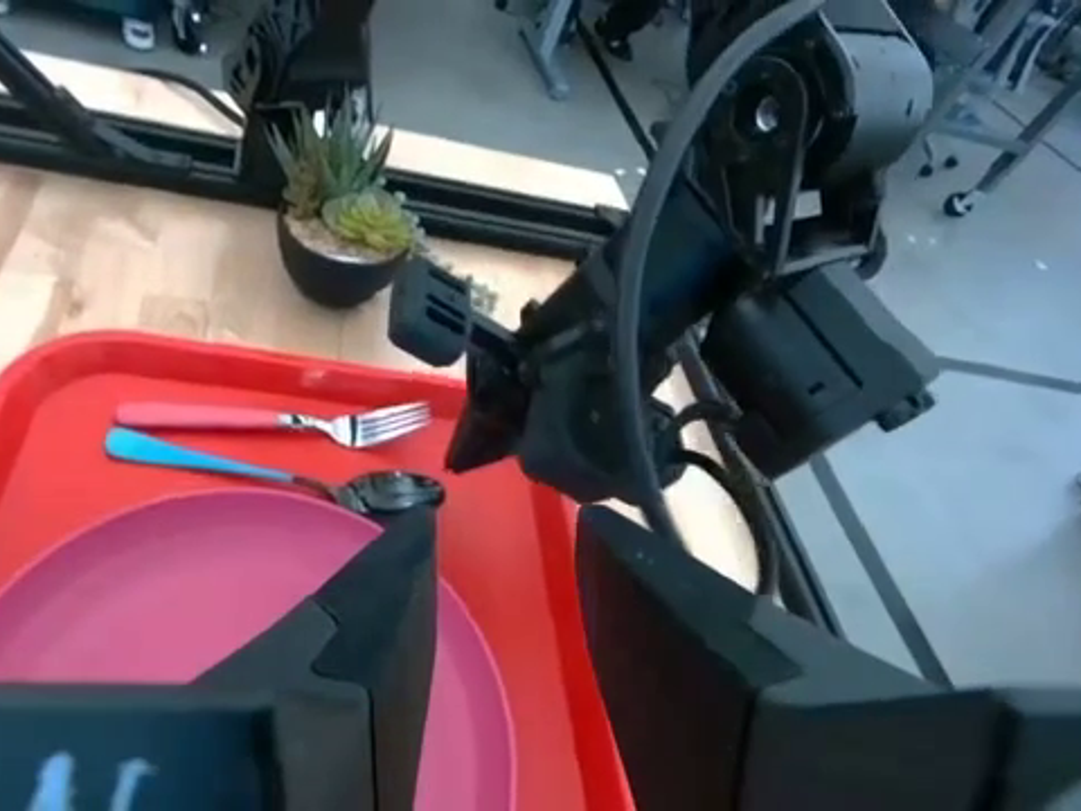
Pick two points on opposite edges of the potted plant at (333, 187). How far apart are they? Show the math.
True size ~ 13.5 cm
Endpoints: (312, 119), (367, 297)
Apparent size = sqrt((367 - 312)**2 + (297 - 119)**2) = 186 px
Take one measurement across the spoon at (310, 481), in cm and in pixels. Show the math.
True size ~ 19.6 cm
Endpoints: (107, 450), (443, 502)
Apparent size = sqrt((443 - 107)**2 + (502 - 450)**2) = 340 px
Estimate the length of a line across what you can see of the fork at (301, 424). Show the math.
True size ~ 19.0 cm
Endpoints: (118, 424), (424, 424)
Apparent size = 424 - 118 = 306 px
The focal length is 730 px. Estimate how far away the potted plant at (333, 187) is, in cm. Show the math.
Distance from the camera = focal length * true size / apparent size = 730 * 13.5 / 186 = 53.0 cm
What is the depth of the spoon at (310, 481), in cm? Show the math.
Distance from the camera = focal length * true size / apparent size = 730 * 19.6 / 340 = 42.1 cm
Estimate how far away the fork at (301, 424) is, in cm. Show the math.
Distance from the camera = focal length * true size / apparent size = 730 * 19.0 / 306 = 45.3 cm
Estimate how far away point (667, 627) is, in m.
0.072
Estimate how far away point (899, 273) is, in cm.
292.7
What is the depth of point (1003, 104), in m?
3.825
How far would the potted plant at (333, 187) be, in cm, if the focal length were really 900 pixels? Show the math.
Distance from the camera = focal length * true size / apparent size = 900 * 13.5 / 186 = 65.3 cm
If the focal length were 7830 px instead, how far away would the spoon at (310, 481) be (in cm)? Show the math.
Distance from the camera = focal length * true size / apparent size = 7830 * 19.6 / 340 = 451.4 cm
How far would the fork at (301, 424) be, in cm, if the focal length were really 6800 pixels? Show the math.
Distance from the camera = focal length * true size / apparent size = 6800 * 19.0 / 306 = 422.2 cm
